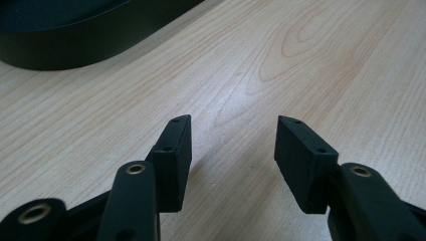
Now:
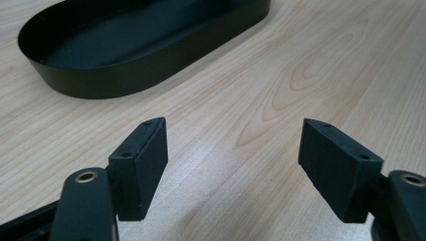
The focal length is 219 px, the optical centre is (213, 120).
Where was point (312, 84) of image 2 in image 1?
[308, 49]
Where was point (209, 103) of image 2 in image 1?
[184, 74]
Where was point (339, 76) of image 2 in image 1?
[340, 39]
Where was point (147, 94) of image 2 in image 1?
[111, 64]
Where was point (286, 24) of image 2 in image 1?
out of view
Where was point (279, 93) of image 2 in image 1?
[268, 61]
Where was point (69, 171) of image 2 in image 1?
[15, 160]
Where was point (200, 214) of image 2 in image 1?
hidden
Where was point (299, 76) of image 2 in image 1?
[293, 39]
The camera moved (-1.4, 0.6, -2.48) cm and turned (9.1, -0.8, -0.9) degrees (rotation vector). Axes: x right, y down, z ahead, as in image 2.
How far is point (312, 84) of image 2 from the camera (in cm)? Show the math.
Same point in image 1: (308, 49)
Lens distortion: small
Corrected for the turn = (308, 49) rotated by (-9.1, 0.8, 0.9) degrees = (309, 87)
Shift in x = 309 - 312 = -3 px, too small to triangulate
Estimated depth: about 18.9 cm
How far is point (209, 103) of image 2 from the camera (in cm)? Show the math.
Same point in image 1: (184, 74)
Lens distortion: small
Corrected for the turn = (184, 74) rotated by (-9.1, 0.8, 0.9) degrees = (188, 109)
Shift in x = 188 - 209 = -21 px
Pixels from centre = 188 - 213 = -25 px
Depth = (focal length * move right - pixels from centre * move ahead) / shift = (219 * (-1.4) - (-25) * (-2.48)) / (-21) = (-306.6 - 62) / (-21) = -368.6 / (-21) = 17.6 cm
